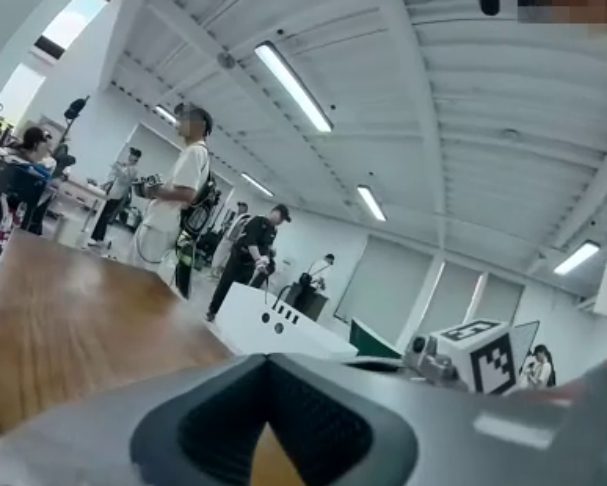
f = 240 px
The spot at (294, 113) from the spot at (105, 322), distance? [metres] Roughly is fine. Leave out the unit. 3.3
Let me check the distance from the spot at (258, 16) to the spot at (397, 132). [metres] Roughly is fine. Leave out the unit. 1.9
Give me the depth of the spot at (294, 113). [metres] Roughly is fine. Leave out the unit. 3.0
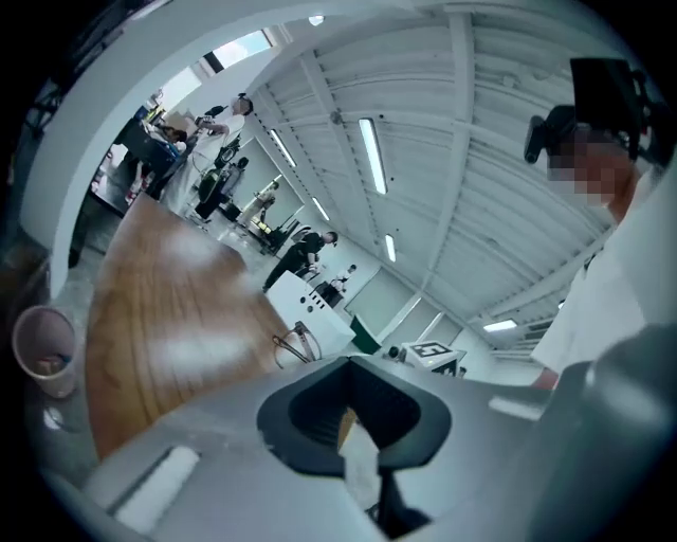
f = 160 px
The spot at (357, 343) from the spot at (336, 227), distance? [metres] Roughly is fine. Leave out the unit. 3.4
Let me check the distance from the spot at (463, 168) to the spot at (298, 138). [metres] Roughly is fine. Leave out the unit. 3.7
Give me the depth of the spot at (336, 227). [metres] Roughly is fine. Leave out the unit. 4.6
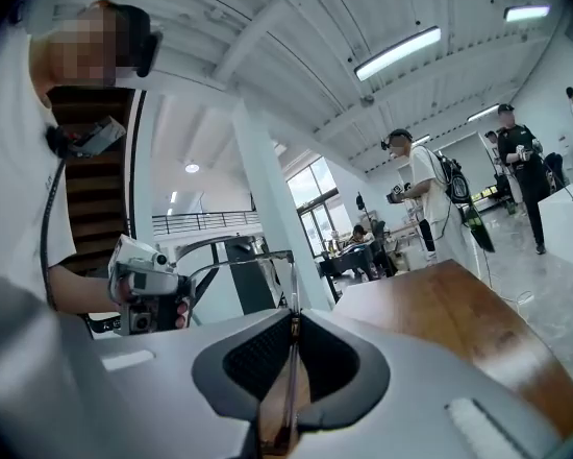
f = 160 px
The spot at (250, 167) from the spot at (324, 150), distance? [metres] Roughly is fine. Leave out the unit. 2.1
Let me check the distance from the spot at (382, 98) to the spot at (371, 114). [metres] Roughly is fine. Leave out the unit. 0.4
Give me the depth of the spot at (382, 98). [metres] Roughly is fine. Leave out the unit. 1.7
